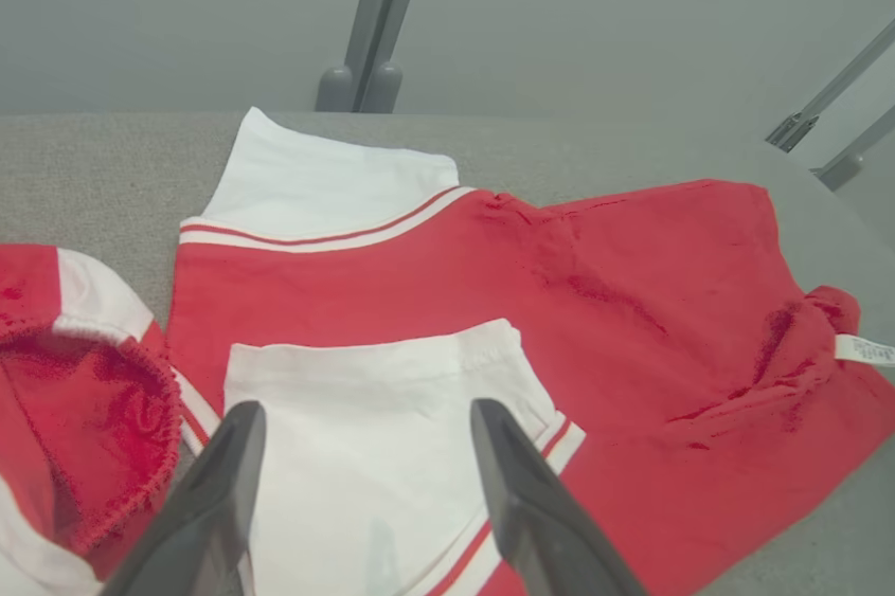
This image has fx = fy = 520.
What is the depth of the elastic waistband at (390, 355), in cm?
21.9
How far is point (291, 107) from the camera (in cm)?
62.3
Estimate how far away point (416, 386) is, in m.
0.211
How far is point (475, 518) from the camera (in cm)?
19.7
